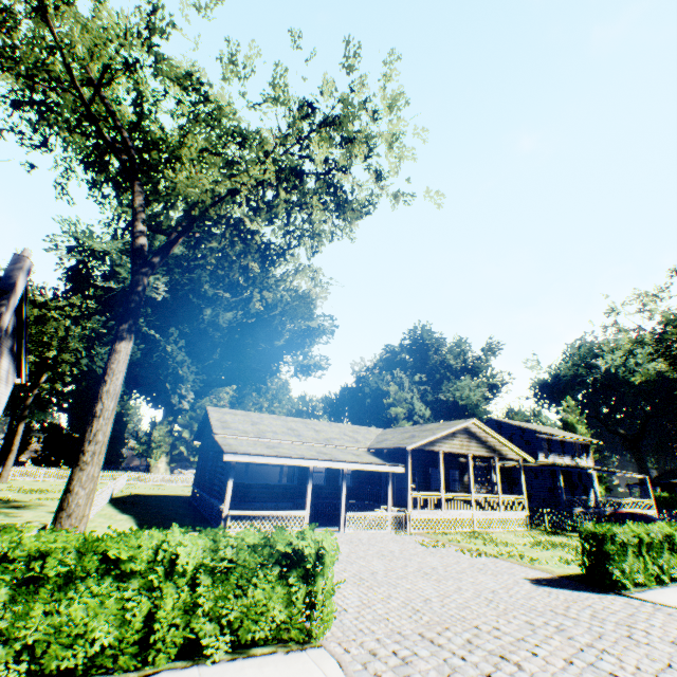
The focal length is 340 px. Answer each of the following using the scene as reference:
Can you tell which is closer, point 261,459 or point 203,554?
point 203,554

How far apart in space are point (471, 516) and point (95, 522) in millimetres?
20478

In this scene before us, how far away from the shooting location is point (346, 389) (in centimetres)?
6097

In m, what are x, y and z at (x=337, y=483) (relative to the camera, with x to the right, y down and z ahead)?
(-0.04, 9.79, 22.78)

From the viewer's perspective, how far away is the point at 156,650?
206 inches

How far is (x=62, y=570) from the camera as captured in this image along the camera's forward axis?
16.1 feet

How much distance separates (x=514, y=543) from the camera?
57.9ft

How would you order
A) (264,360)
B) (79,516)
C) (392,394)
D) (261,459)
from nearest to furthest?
(79,516) → (261,459) → (392,394) → (264,360)

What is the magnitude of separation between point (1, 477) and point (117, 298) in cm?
1957

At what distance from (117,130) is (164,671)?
628 inches

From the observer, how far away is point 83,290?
38.8 m

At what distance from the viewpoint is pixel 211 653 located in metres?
5.34

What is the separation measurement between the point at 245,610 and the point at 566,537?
22.7m

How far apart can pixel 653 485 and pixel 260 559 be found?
78.3 meters

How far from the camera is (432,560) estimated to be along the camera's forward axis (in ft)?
42.6

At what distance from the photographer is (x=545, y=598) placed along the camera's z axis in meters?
9.55

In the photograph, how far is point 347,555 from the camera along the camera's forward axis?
12.8m

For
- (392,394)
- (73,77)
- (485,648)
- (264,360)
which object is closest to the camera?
(485,648)

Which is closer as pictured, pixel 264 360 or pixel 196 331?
pixel 196 331

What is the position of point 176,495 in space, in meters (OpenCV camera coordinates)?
(-14.17, 13.70, 29.53)

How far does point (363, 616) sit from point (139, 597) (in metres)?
4.88

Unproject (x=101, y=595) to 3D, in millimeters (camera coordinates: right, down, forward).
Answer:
(-3571, 3857, 5090)

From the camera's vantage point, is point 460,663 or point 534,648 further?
point 534,648
